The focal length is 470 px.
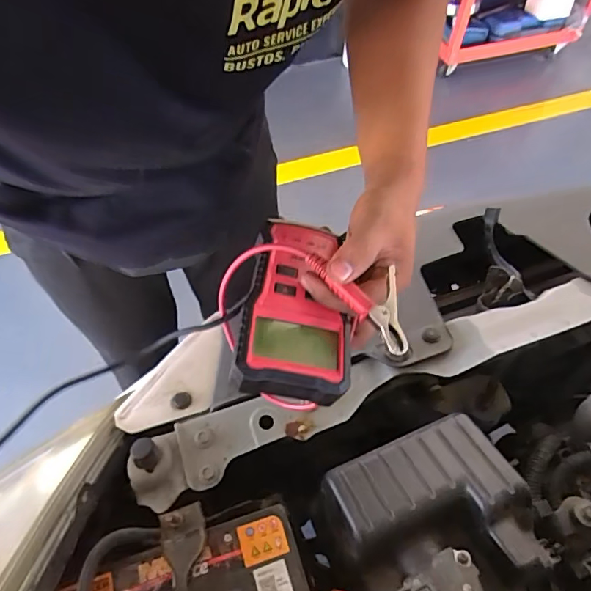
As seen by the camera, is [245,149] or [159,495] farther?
[245,149]

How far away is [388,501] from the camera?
1.305 ft

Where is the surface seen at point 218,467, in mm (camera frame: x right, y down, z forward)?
(-71, 159, 434)

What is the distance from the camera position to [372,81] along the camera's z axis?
418mm

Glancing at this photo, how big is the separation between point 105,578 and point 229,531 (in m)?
0.099

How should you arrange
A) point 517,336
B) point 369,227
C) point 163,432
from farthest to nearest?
point 517,336, point 163,432, point 369,227

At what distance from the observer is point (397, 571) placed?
0.399 m

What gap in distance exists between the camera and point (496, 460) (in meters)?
0.412

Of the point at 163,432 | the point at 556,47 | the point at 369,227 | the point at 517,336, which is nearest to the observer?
the point at 369,227

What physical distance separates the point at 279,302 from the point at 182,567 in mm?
221

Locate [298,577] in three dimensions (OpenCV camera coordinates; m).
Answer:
(0.002, 0.227, 0.378)

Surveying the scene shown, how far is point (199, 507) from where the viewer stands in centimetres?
41.0

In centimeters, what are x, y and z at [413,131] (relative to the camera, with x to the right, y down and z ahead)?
(10.0, -13.9, 39.9)

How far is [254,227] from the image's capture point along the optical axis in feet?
2.108

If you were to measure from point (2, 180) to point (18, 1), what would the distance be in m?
0.302

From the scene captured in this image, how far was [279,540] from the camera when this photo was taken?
38.9cm

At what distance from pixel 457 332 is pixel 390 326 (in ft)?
0.714

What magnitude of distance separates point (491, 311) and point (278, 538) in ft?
1.090

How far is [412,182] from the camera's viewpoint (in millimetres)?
389

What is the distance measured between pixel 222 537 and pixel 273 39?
0.372 meters

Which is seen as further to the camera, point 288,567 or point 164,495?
point 164,495

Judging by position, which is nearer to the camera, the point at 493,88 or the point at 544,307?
the point at 544,307

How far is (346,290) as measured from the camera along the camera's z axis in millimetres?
338
